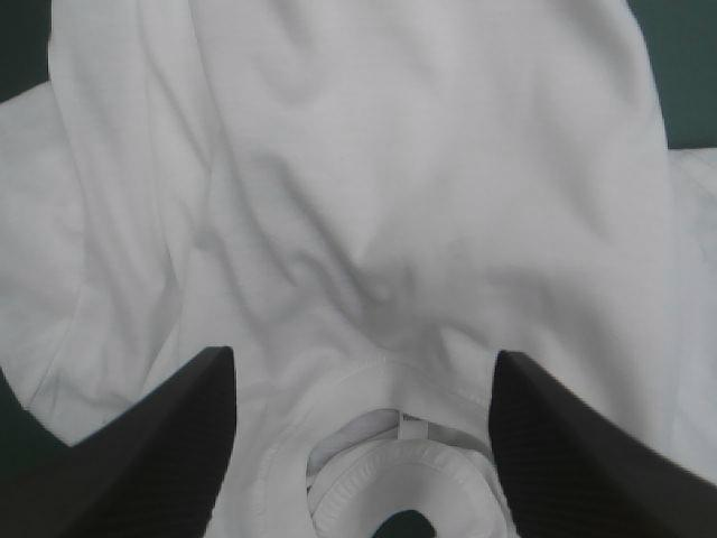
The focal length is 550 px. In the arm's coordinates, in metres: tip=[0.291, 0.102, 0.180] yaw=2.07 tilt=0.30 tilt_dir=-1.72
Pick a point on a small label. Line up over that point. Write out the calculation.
Small label: pixel (413, 421)
Where the gripper would land: (418, 286)
Offset right in the picture: about -0.001 m
Offset up in the picture: about -0.060 m
Picture right, in the arm's axes = (cos(yaw), sin(yaw)) = (cos(2.07), sin(2.07)) = (-0.479, 0.878)
Picture up, in the arm's axes = (-sin(yaw), cos(yaw)) = (-0.878, -0.479)
Move = offset right * picture right + offset up * picture up = -0.001 * (-0.479, 0.878) + (-0.060) * (-0.878, -0.479) = (0.053, 0.028) m
Goal = tip + move = (0.291, 0.102) + (0.053, 0.028) = (0.344, 0.130) m
Length of the move = sqrt(0.053^2 + 0.028^2) = 0.060 m
Lined up already (within 0.02 m)? 0.060 >= 0.02, so no
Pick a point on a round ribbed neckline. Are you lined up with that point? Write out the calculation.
Round ribbed neckline: pixel (337, 397)
Where the gripper would land: (418, 286)
Offset right in the picture: about -0.032 m
Offset up in the picture: about -0.051 m
Picture right, in the arm's axes = (cos(yaw), sin(yaw)) = (cos(2.07), sin(2.07)) = (-0.479, 0.878)
Picture up, in the arm's axes = (-sin(yaw), cos(yaw)) = (-0.878, -0.479)
Move = offset right * picture right + offset up * picture up = -0.032 * (-0.479, 0.878) + (-0.051) * (-0.878, -0.479) = (0.060, -0.004) m
Goal = tip + move = (0.291, 0.102) + (0.060, -0.004) = (0.351, 0.098) m
Length of the move = sqrt(0.060^2 + (-0.004)^2) = 0.060 m
Lined up (within 0.02 m)? 0.060 >= 0.02, so no
